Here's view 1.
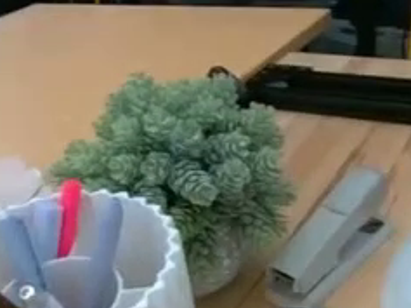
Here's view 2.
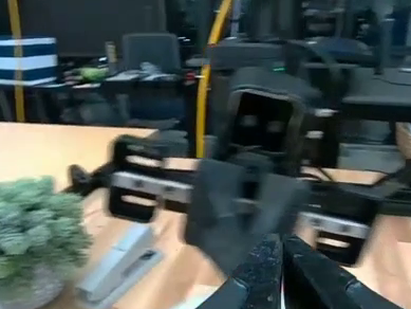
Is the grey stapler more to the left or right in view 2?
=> Left.
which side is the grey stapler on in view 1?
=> Right.
